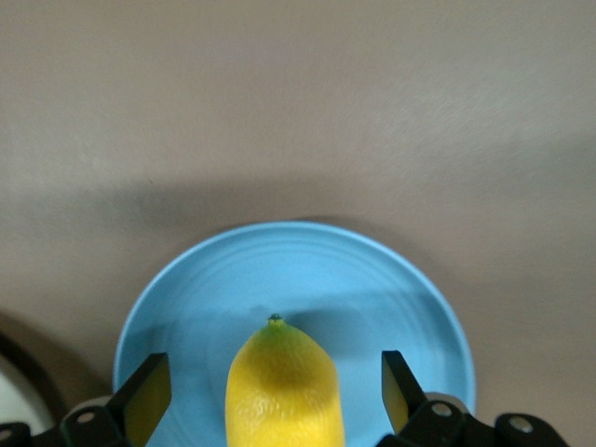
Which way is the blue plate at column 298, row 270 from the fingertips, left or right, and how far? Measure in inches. Right by 0.4in.
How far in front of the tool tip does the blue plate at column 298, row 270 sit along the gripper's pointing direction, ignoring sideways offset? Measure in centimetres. 4.2cm.
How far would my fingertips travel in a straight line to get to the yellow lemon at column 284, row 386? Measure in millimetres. 13mm.
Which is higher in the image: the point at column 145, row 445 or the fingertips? The fingertips.
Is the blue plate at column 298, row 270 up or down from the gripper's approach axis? Up.
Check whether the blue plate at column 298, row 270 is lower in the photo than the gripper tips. No.
